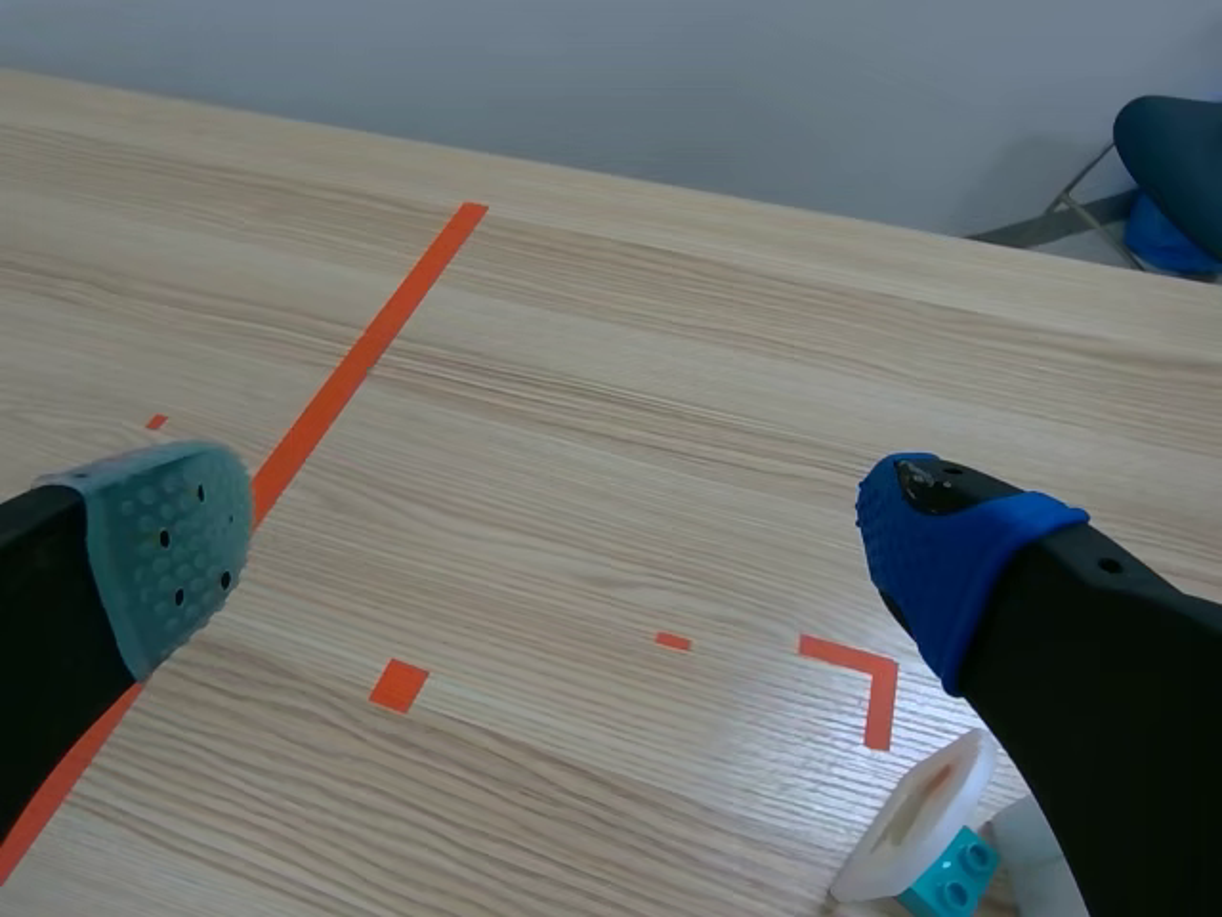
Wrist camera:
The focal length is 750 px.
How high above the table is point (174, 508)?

Roughly 23.7 cm.

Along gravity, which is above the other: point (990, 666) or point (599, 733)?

Point (990, 666).

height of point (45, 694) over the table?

Roughly 23.8 cm.

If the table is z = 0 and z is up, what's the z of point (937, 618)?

Roughly 22.6 cm.

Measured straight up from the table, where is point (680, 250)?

Roughly 0.0 cm.

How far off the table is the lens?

Roughly 31.8 cm.

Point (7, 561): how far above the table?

Roughly 25.2 cm.

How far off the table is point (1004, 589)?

Roughly 23.7 cm.

